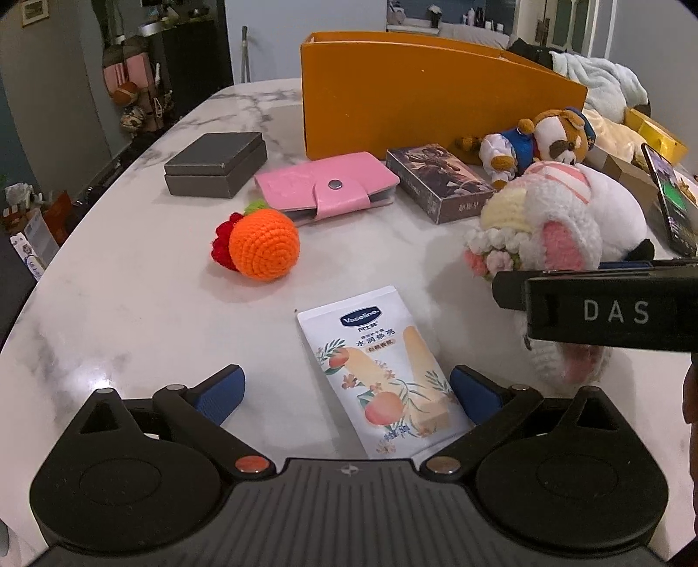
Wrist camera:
(1) What is the depth value of the cluttered marble counter at (109, 305), in inches?
Solution: 7.2
(2) I'm trying to figure out if pixel (230, 271) or the Vaseline sachet at (379, 371) is closer to the camera. Which?
Solution: Vaseline sachet at (379, 371)
(3) Estimate the distance from the camera to pixel (536, 91). [inches]
Solution: 9.3
(4) Distance of the Vaseline sachet at (379, 371) relative to the orange crochet ball at (264, 244), in inches?
Solution: 3.5
(5) I want to know how far the orange crochet ball at (264, 244) is from the camera. [inches]
Solution: 6.7
